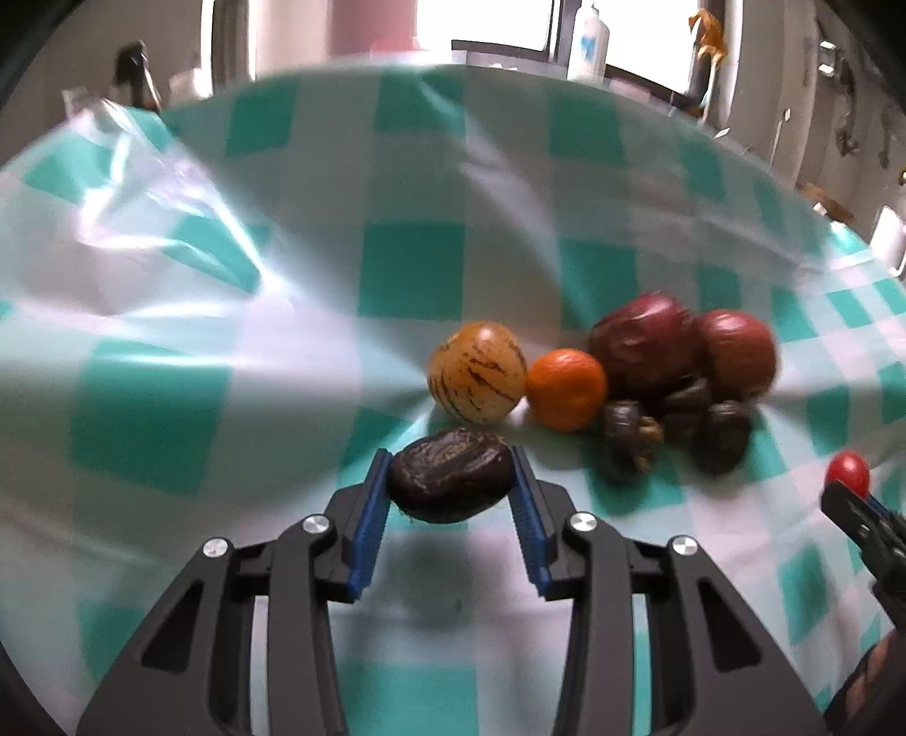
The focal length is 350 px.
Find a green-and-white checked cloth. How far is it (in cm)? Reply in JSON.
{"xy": [227, 305], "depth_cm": 13.3}
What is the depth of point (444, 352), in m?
0.149
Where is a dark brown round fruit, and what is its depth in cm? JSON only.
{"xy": [737, 343], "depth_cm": 14.2}
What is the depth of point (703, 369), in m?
0.154
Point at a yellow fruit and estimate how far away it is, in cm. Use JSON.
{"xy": [476, 374], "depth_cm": 14.2}
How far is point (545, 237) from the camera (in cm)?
18.9
